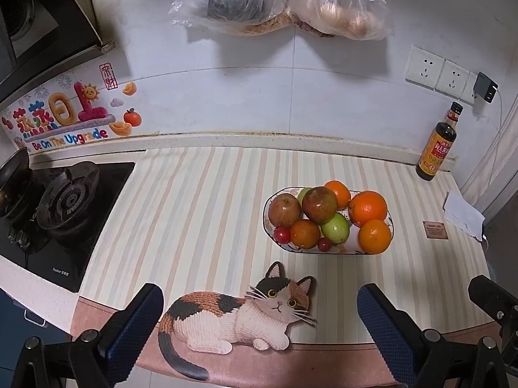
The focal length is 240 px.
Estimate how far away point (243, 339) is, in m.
0.354
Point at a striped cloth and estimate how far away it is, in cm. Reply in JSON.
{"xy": [183, 227], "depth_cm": 48.4}
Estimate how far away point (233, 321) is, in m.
0.373
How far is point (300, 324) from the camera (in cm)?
36.6
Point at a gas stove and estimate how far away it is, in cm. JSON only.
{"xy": [82, 196], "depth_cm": 51.5}
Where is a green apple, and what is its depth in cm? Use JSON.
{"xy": [335, 229], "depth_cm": 41.1}
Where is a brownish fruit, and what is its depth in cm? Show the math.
Location: (284, 212)
Opposite edges: (271, 223), (296, 199)
Size in pixels = sqrt((296 - 271)**2 + (223 - 199)**2) = 35 px
Actual size ~ 6.4 cm
Depth = focal length * actual size / size in pixels = 240 * 6.4 / 35 = 43.9 cm
